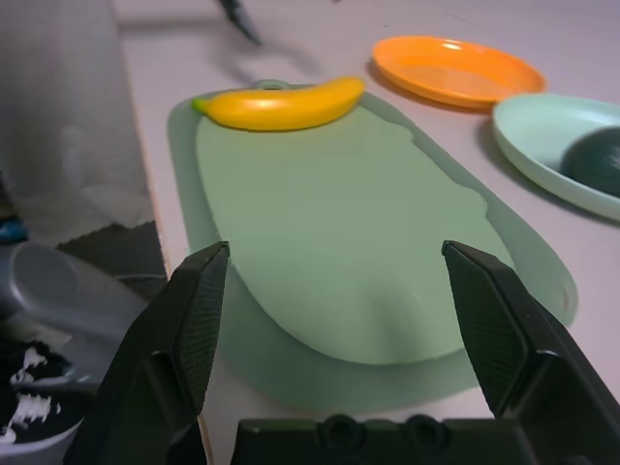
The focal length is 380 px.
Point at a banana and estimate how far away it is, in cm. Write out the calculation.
Location: (295, 108)
Endpoints: (211, 117), (359, 98)
Span in the image = sqrt((359 - 211)^2 + (117 - 98)^2) = 149 px
True span ≈ 13.5 cm
Distance from the camera = focal length * true span / span in the image = 380 * 13.5 / 149 = 34.4 cm
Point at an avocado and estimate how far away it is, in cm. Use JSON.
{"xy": [591, 162], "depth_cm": 26.1}
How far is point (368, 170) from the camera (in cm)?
29.5
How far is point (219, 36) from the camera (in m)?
0.49
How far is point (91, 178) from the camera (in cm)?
130.2
